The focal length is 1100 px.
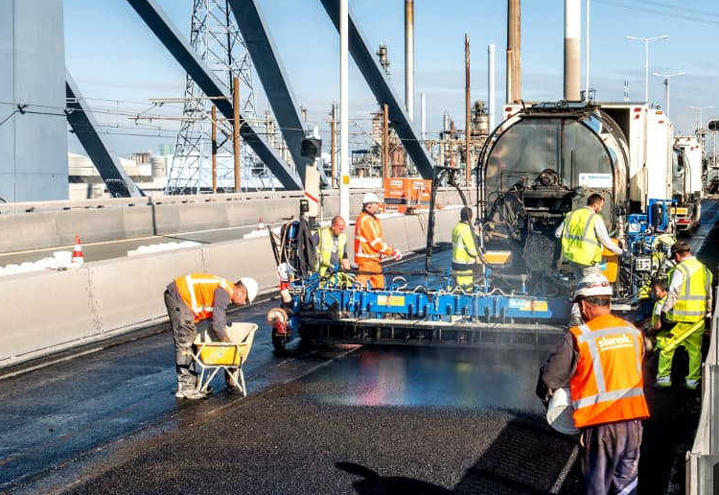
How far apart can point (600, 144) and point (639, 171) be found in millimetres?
4980

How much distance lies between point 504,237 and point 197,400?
5.60 meters

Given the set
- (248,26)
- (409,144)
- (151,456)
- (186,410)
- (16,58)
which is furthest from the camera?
(409,144)

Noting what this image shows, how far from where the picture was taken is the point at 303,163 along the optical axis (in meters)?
58.9

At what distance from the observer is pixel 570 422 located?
599 centimetres

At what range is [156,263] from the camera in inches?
651

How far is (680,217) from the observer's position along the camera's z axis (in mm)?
30367

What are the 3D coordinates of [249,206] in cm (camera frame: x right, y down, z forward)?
(-405, -150, 4061)

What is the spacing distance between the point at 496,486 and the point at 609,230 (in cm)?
748

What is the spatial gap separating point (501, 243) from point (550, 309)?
252 centimetres

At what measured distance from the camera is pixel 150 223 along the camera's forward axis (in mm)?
34168

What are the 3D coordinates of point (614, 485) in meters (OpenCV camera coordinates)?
(1.37, 1.29, 5.99)

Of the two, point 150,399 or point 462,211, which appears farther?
point 462,211

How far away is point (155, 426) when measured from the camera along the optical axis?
9.58 metres

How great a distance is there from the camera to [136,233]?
110 feet

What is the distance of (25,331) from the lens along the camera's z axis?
12958 millimetres

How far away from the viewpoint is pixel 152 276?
1637 centimetres

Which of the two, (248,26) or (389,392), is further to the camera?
(248,26)

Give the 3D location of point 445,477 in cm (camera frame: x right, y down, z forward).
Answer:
(62, 166, 799)

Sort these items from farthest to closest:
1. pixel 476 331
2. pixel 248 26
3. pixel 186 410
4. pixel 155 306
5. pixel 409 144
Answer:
pixel 409 144
pixel 248 26
pixel 155 306
pixel 476 331
pixel 186 410

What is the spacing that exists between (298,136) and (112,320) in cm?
4136

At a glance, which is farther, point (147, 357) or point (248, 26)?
point (248, 26)

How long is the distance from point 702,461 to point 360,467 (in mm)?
4724
